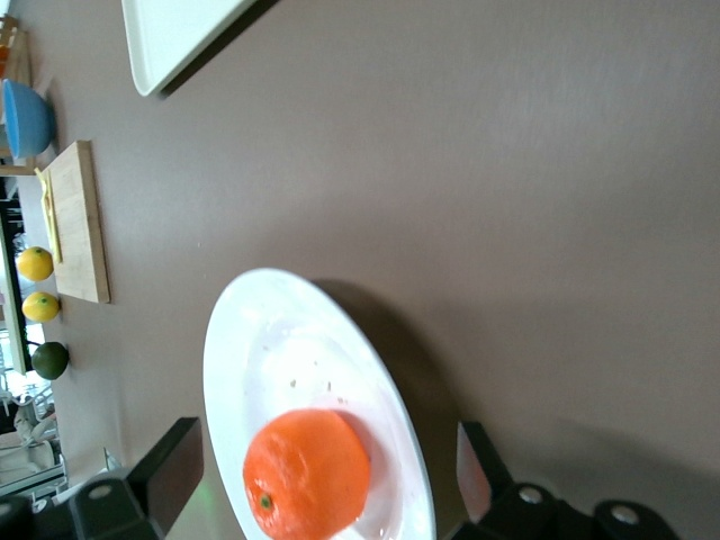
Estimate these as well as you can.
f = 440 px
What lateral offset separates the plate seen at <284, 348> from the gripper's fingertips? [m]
Left: 0.044 m.
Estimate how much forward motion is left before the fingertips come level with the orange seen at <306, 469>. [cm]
5.1 cm.
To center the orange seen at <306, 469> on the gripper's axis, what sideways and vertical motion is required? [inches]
Left: 0.7 in, then down: 1.8 in.
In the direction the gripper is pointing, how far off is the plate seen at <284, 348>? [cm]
14.5 cm.
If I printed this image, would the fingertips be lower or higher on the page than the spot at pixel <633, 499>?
Higher.
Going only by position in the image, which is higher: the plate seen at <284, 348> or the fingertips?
The plate seen at <284, 348>.
